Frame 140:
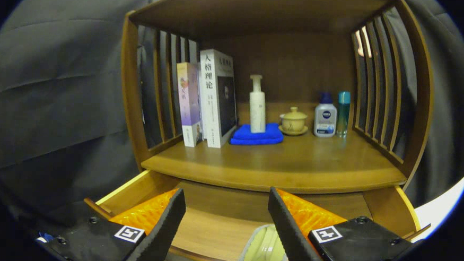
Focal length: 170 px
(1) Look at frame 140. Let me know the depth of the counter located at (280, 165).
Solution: about 12.2 inches
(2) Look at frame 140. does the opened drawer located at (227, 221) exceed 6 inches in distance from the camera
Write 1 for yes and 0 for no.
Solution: 1
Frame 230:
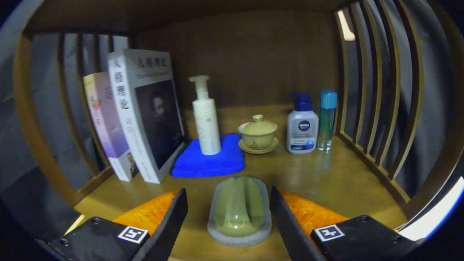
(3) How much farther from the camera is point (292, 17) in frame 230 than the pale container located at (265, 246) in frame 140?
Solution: 3.5 inches
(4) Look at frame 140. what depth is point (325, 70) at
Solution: about 18.4 inches
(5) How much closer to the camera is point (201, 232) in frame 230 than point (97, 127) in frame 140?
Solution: 19.5 inches
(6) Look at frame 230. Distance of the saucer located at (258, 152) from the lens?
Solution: about 13.9 inches
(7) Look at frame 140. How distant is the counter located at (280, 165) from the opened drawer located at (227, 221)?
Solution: about 6.4 inches
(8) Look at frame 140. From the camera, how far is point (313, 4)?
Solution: about 9.7 inches
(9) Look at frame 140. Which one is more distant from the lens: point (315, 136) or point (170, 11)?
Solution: point (315, 136)
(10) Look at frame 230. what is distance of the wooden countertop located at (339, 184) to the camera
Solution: about 9.2 inches
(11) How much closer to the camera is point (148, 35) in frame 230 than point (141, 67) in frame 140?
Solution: 19.5 inches
